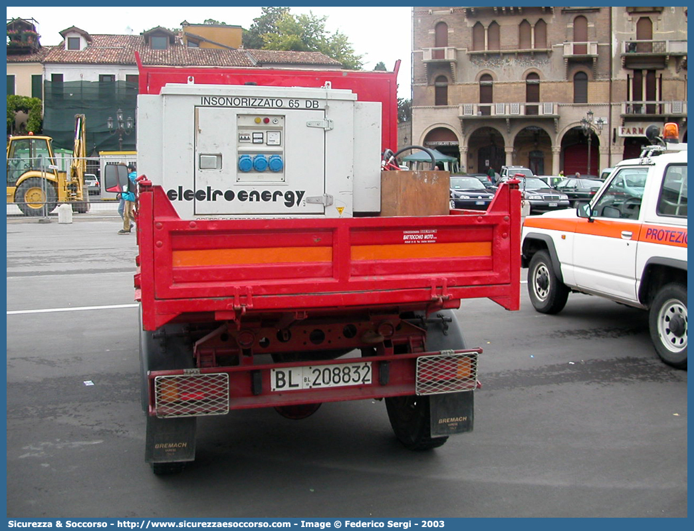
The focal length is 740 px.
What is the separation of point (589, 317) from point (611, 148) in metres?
50.0

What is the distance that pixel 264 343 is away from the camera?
4445 mm

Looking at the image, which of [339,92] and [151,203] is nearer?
[151,203]

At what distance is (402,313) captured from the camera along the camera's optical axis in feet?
15.4

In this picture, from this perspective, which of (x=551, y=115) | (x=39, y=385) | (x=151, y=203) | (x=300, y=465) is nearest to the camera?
(x=151, y=203)

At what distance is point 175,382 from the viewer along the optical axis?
4.00 meters

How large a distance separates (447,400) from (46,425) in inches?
114

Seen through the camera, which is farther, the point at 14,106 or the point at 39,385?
the point at 14,106

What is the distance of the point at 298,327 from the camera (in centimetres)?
441

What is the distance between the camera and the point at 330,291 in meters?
3.91

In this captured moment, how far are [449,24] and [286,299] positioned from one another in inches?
2232

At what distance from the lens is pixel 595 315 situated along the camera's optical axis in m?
9.30

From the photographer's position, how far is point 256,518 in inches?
154

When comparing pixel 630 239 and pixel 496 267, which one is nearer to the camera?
pixel 496 267

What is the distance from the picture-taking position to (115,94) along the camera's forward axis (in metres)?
52.2

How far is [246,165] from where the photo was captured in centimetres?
452

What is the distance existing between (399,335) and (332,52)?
69355 millimetres

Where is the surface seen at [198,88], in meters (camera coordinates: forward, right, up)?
(4.43, -0.88, 1.06)

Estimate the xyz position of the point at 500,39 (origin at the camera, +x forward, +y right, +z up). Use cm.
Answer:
(5669, 1168, 1720)

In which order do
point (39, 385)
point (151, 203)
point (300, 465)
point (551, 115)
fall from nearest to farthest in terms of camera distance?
point (151, 203) → point (300, 465) → point (39, 385) → point (551, 115)

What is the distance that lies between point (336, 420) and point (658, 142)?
15.9 ft

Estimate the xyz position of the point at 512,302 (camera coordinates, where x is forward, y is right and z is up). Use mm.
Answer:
(4242, 946, -210)

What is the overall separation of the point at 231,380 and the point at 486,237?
1.63 meters
